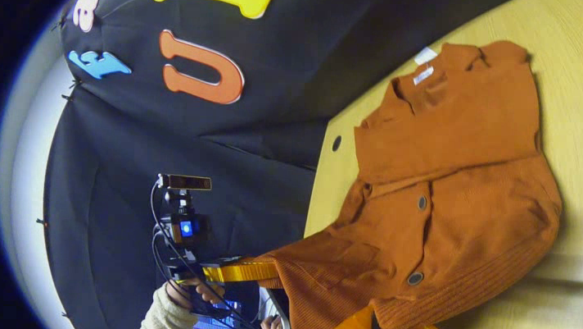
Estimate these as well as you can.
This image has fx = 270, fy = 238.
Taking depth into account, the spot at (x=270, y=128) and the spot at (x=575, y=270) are 39.2 inches apart.
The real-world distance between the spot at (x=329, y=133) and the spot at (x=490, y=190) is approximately 28.4 inches.
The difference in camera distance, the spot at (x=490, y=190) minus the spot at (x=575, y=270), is 5.0 inches.
